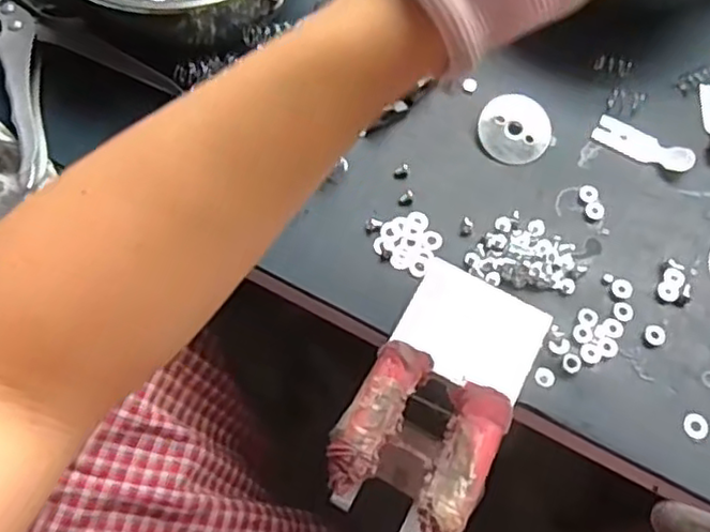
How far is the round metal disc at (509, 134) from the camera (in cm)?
45.3
